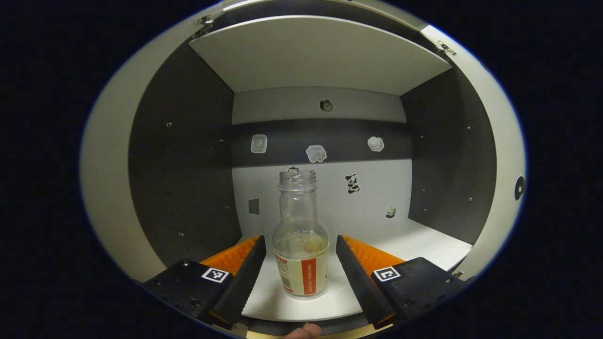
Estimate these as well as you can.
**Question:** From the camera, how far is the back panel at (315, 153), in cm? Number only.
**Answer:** 31.8

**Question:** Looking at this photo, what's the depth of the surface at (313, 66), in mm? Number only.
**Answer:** 244

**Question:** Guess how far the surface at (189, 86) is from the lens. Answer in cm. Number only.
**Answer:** 14.7

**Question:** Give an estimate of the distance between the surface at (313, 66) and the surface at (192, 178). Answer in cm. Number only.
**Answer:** 33.1

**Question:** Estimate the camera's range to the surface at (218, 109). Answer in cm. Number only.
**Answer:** 25.9

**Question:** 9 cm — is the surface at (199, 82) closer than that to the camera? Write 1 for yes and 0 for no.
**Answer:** 0

